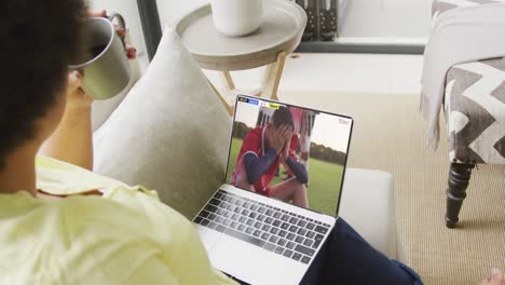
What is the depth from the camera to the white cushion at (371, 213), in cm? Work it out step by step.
Edge pixels: (387, 172), (387, 256)
Physical size parallel to the image plane ≈ 19.4 cm
Size in the image = 256 - 172 = 84 px
Focal length ≈ 500 px
Distance from the camera = focal length * physical size / size in the image = 500 * 19.4 / 84 = 115.5 cm
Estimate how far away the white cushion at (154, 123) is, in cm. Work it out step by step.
Edge pixels: (183, 45), (95, 172)
Physical size parallel to the image plane ≈ 30.0 cm
Size in the image = sqrt((183 - 95)^2 + (172 - 45)^2) = 155 px
Distance from the camera = focal length * physical size / size in the image = 500 * 30.0 / 155 = 96.8 cm
